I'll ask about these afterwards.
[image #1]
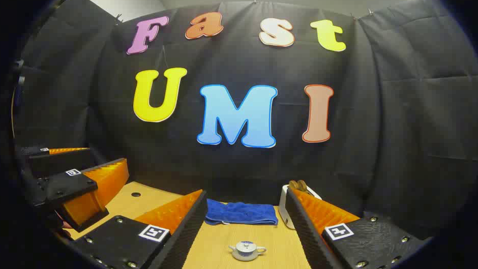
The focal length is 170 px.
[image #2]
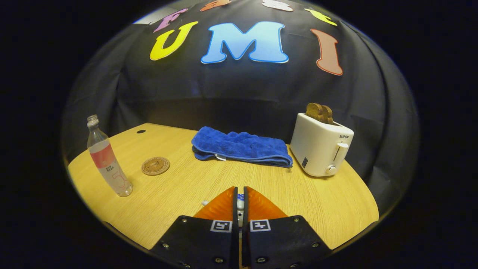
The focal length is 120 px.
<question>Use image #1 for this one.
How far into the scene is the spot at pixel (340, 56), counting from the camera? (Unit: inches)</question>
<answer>26.6</answer>
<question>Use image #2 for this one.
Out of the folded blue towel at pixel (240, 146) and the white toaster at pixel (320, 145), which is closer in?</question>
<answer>white toaster</answer>
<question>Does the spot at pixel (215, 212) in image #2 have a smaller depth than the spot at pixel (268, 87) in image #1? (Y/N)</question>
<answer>Y</answer>
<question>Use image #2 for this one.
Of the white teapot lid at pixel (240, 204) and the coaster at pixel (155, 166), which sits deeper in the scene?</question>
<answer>coaster</answer>
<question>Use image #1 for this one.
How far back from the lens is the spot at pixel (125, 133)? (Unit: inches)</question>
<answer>29.5</answer>
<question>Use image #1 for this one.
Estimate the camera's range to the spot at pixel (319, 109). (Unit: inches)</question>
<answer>27.5</answer>
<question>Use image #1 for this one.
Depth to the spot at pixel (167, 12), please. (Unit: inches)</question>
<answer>28.2</answer>
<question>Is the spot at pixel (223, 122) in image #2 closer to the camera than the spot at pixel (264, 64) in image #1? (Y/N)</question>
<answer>Y</answer>
